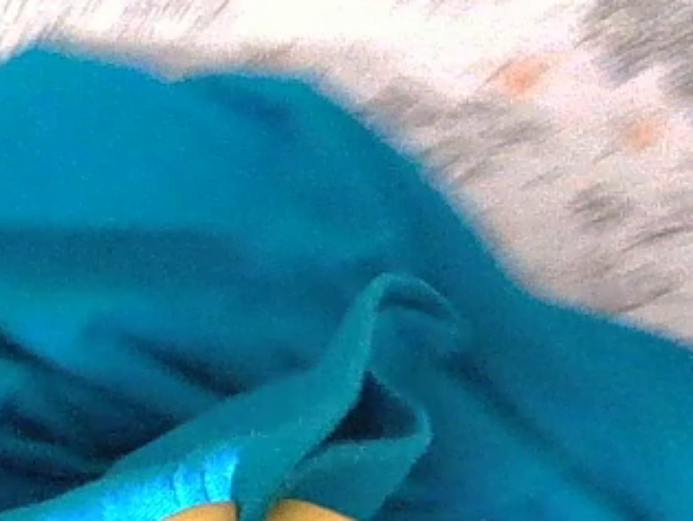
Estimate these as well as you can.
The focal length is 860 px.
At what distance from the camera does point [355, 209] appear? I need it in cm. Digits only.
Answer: 27.7
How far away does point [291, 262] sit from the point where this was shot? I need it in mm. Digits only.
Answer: 270
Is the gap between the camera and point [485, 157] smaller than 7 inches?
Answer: No
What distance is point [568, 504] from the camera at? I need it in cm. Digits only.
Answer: 25.9
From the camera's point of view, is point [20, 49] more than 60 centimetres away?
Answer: No
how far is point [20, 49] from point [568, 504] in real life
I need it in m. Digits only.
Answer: 0.224
